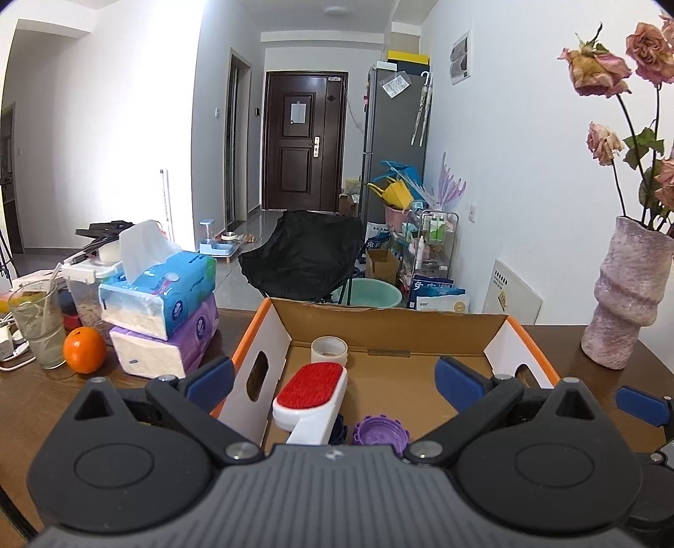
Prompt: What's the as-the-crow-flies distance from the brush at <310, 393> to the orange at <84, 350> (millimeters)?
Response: Approximately 292 millimeters

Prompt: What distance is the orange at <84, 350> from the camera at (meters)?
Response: Approximately 0.292 meters

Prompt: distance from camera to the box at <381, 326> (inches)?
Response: Approximately 15.7 inches

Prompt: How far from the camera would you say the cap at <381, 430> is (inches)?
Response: Approximately 10.7 inches

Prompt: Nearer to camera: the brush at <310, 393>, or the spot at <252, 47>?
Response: The brush at <310, 393>

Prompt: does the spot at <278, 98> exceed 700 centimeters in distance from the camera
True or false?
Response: False

